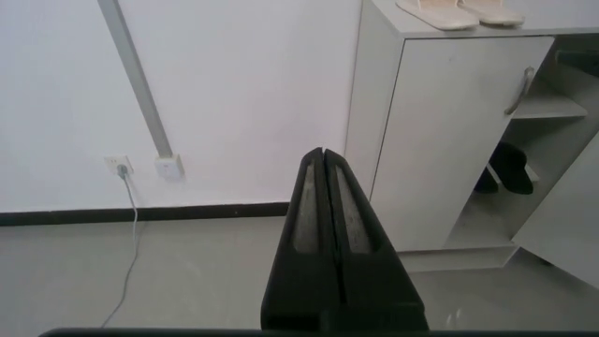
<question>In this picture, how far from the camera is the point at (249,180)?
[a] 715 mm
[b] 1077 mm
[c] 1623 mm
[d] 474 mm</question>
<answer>b</answer>
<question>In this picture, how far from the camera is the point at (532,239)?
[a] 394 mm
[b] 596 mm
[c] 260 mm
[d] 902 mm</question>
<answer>d</answer>
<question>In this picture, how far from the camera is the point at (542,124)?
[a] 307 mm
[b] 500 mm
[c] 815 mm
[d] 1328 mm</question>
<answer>c</answer>
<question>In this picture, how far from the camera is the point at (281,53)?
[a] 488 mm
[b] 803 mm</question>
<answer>b</answer>
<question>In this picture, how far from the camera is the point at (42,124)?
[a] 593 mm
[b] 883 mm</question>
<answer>b</answer>
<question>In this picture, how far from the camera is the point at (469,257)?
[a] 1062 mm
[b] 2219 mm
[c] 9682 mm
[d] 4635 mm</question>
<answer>a</answer>
